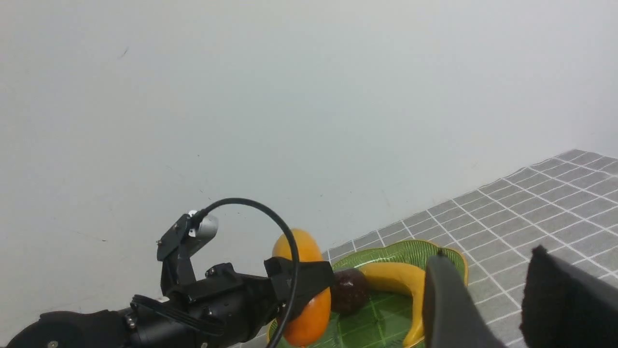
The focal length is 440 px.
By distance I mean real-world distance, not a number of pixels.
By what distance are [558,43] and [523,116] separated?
0.421 feet

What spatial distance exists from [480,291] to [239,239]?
45.0cm

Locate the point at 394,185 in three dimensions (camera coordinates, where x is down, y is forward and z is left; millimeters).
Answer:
(7, 797, -139)

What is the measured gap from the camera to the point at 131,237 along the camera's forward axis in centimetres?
79.9

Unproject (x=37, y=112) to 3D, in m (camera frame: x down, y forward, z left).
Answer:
(-0.112, 0.709, 0.452)

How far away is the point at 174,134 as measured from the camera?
0.740 metres

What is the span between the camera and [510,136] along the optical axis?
2.550ft

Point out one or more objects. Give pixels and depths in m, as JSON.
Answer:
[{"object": "plate", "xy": [410, 247], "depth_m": 0.617}]

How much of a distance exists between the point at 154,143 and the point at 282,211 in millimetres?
251

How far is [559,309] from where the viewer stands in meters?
0.100

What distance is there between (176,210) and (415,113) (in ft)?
1.496

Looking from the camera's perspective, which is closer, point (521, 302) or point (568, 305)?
point (568, 305)

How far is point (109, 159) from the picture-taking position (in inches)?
29.41

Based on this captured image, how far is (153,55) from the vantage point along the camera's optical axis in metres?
0.690

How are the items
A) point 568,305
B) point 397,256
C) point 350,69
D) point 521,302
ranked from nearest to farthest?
point 568,305 < point 521,302 < point 397,256 < point 350,69

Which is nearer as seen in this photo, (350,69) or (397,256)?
(397,256)

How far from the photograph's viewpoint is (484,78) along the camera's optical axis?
739 millimetres

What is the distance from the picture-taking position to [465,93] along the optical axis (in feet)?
2.446
